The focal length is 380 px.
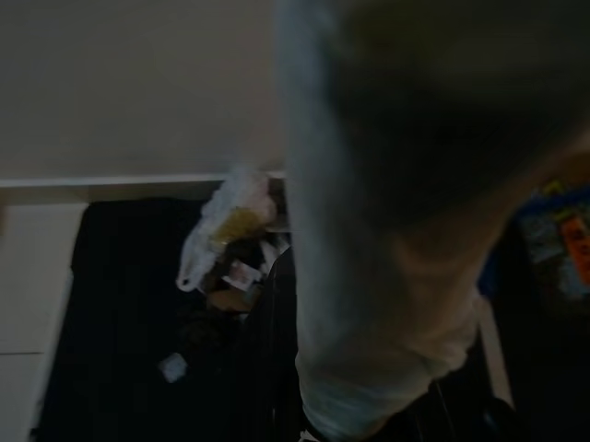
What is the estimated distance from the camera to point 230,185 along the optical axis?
0.726m

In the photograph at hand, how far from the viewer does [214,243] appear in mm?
675

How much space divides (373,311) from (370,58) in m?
0.033

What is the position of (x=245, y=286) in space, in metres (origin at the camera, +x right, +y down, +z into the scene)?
(-0.101, 0.127, 0.721)

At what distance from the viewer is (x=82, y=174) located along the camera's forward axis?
2.482ft

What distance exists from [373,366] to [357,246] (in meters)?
0.021

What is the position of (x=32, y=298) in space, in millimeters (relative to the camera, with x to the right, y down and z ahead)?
(-546, 161, 766)

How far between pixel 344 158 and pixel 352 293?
0.019 m

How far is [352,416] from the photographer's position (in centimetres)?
6.2

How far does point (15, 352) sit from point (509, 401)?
37.74 inches

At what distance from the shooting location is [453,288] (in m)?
0.053

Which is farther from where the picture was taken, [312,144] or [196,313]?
[196,313]

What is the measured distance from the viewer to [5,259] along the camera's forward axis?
0.795m

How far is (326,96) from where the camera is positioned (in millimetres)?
44

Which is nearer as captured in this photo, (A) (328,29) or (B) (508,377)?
(A) (328,29)

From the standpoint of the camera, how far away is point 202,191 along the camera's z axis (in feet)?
2.640

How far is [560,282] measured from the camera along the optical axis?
695 millimetres

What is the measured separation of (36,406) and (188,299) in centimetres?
33.1

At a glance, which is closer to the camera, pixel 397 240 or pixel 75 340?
pixel 397 240

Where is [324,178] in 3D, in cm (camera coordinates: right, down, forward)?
(0.3, -0.6, 4.9)

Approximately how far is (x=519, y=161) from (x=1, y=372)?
94.8cm
